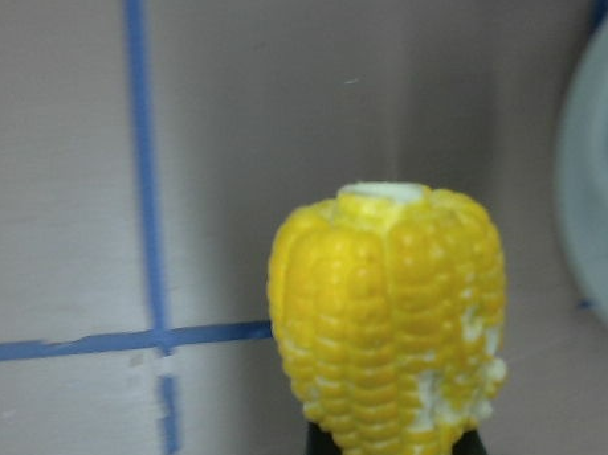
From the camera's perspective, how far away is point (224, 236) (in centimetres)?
34.3

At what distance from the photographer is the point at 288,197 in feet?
1.110

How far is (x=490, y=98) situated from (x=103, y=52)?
21.0 centimetres

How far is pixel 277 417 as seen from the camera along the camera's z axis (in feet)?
1.194

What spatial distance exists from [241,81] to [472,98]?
126 mm

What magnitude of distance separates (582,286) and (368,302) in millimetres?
269

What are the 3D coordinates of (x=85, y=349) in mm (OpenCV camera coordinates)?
(-123, 69, 355)

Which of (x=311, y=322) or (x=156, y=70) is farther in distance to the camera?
(x=156, y=70)

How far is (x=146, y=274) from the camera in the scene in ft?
1.139

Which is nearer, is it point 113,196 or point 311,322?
point 311,322

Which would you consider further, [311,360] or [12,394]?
[12,394]

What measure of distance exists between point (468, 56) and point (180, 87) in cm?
15.7

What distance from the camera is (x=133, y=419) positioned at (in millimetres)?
363

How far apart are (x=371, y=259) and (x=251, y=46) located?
0.746ft

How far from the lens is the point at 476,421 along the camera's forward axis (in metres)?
0.138

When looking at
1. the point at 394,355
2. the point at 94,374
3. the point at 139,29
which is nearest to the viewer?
the point at 394,355

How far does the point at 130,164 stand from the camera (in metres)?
0.337

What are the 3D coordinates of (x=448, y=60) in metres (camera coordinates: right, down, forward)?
(0.079, -0.092, 0.329)

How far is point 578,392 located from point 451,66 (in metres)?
0.211

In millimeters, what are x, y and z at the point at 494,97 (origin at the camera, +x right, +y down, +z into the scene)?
(106, -72, 333)

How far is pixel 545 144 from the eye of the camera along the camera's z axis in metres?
0.337

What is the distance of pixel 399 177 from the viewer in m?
0.336

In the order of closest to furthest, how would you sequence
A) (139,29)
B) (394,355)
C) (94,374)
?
(394,355)
(139,29)
(94,374)
